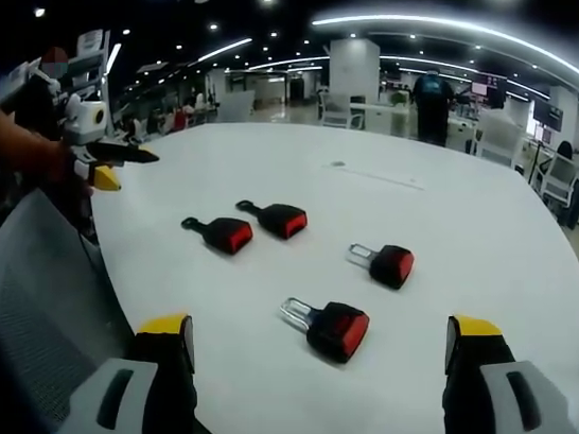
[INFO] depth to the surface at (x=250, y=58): 5195 mm
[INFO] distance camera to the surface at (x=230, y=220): 365 mm
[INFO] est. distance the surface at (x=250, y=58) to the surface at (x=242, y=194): 6539 mm
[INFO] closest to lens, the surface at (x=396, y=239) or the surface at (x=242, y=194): the surface at (x=396, y=239)
